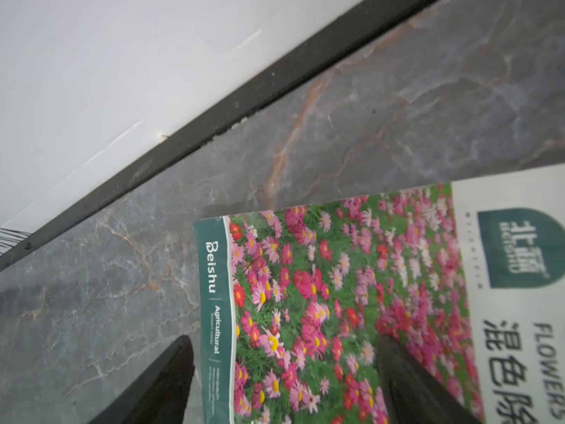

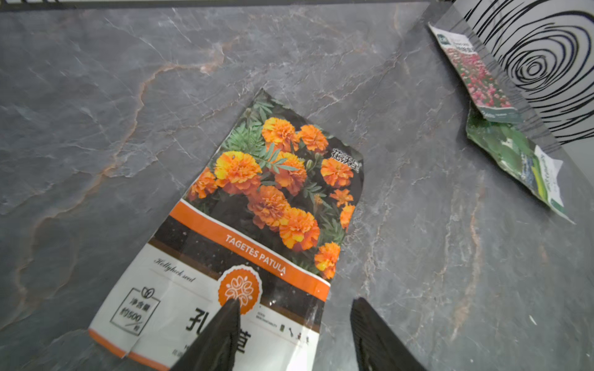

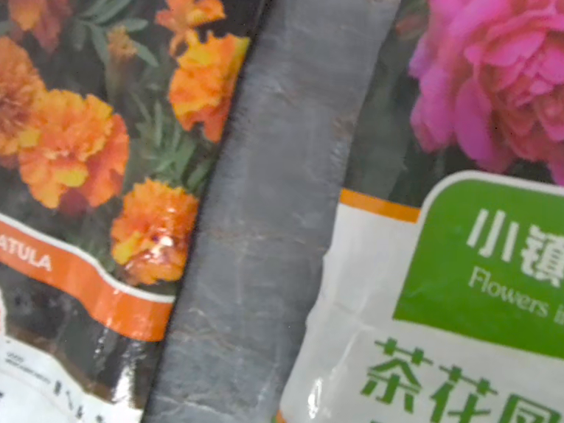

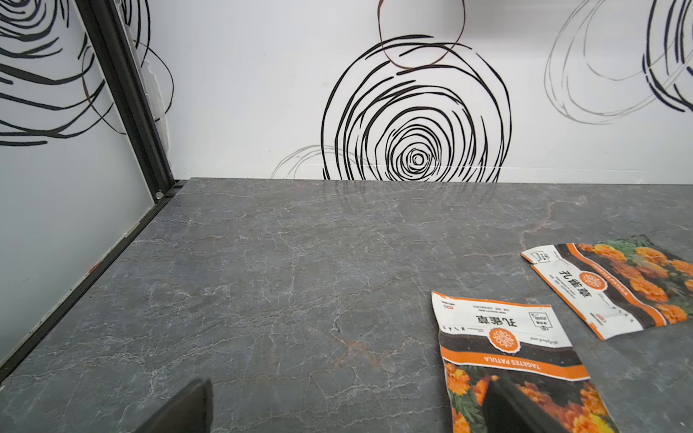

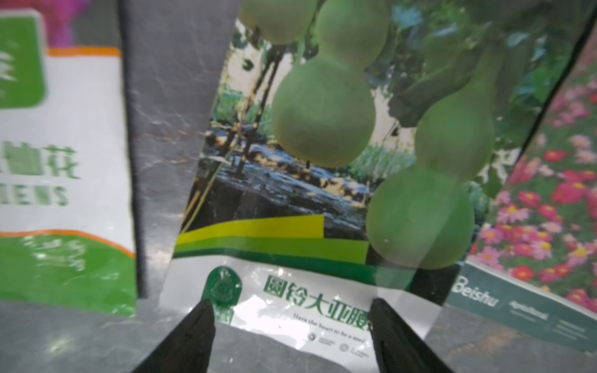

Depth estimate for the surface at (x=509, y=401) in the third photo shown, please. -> 3.3 inches.
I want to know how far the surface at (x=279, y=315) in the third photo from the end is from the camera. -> 4.7 inches.
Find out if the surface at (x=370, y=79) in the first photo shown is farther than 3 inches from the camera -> Yes.
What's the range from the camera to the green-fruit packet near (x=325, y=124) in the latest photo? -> 3.3 inches.
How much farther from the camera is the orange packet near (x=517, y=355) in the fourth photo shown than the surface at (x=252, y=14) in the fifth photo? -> 6.2 inches.
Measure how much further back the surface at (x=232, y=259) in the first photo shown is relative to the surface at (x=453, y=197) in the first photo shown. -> 1.7 inches.
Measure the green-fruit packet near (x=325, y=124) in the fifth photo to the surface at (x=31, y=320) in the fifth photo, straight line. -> 6.6 inches.
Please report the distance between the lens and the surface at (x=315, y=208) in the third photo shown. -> 4.4 inches.
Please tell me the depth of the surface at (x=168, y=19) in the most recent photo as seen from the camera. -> 3.1 inches.
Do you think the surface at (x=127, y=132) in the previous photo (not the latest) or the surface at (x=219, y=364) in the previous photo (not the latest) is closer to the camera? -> The surface at (x=219, y=364) in the previous photo (not the latest).
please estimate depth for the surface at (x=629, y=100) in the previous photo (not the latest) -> 18.3 inches.
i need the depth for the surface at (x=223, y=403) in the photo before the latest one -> 8.3 inches.
